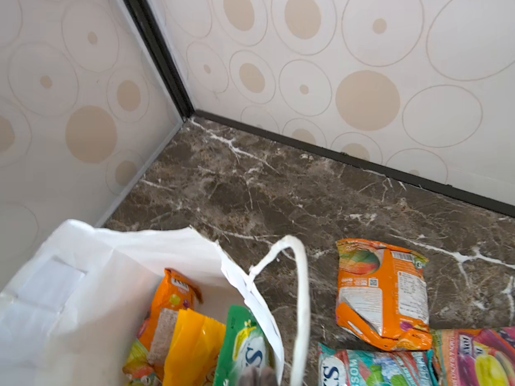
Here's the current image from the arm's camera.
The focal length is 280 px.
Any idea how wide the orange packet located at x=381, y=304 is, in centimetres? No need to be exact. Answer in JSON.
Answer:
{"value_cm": 12}
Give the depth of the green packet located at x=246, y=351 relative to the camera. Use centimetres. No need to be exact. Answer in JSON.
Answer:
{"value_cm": 25}
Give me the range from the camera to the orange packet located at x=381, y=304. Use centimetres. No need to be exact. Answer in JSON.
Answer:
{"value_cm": 37}
